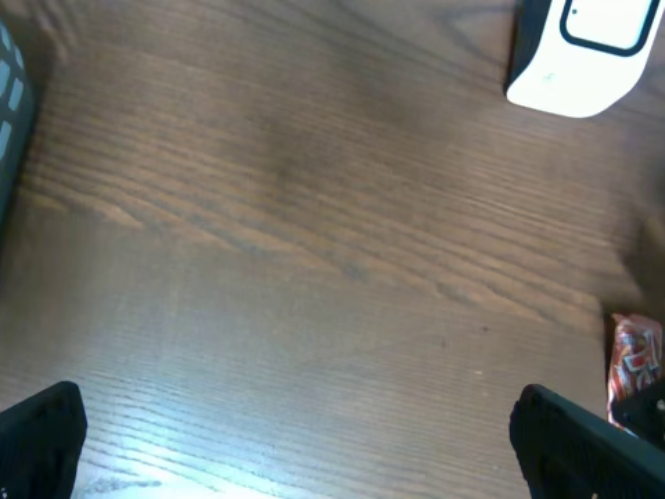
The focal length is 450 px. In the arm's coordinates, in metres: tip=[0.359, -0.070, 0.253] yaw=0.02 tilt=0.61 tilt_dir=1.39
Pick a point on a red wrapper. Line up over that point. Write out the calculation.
Red wrapper: at (635, 362)
Spot straight below the gripper: (248, 340)
Error right in the picture ≈ 0.332 m
Error up in the picture ≈ -0.019 m
Picture right, in the arm's axes = (cos(yaw), sin(yaw)) = (cos(0.02), sin(0.02)) = (1.000, 0.020)
Picture up, in the arm's axes = (-sin(yaw), cos(yaw)) = (-0.020, 1.000)
Move = error right × picture right + error up × picture up = 0.332 × (1.000, 0.020) + (-0.019) × (-0.020, 1.000) = (0.332, -0.012) m
Target = tip + move = (0.359, -0.070) + (0.332, -0.012) = (0.691, -0.082) m
Length of the move = √(0.332² + (-0.012)²) = 0.332 m
Lined up already (within 0.02 m)? 0.332 ≥ 0.02, so no
